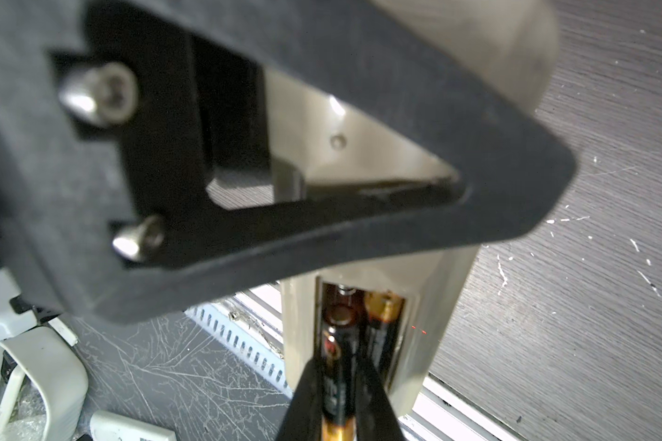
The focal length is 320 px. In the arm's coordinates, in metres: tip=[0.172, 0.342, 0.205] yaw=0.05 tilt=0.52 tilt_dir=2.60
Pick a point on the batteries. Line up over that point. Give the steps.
Batteries: at (382, 319)
Spot straight below the gripper: (338, 375)
Error right in the picture ≈ 0.015 m
Error up in the picture ≈ 0.023 m
Picture right, in the arm's axes = (cos(yaw), sin(yaw)) = (cos(0.05), sin(0.05)) = (0.999, 0.050)
Picture up, in the arm's axes = (-sin(yaw), cos(yaw)) = (-0.050, 0.999)
Move = error right × picture right + error up × picture up = 0.015 × (0.999, 0.050) + 0.023 × (-0.050, 0.999) = (0.014, 0.024) m
New position = tip + move = (0.172, 0.342) + (0.014, 0.024) = (0.186, 0.366) m
Distance to move = √(0.014² + 0.024²) = 0.028 m
Lined up before the move (within 0.02 m)? 0.028 ≥ 0.02, so no
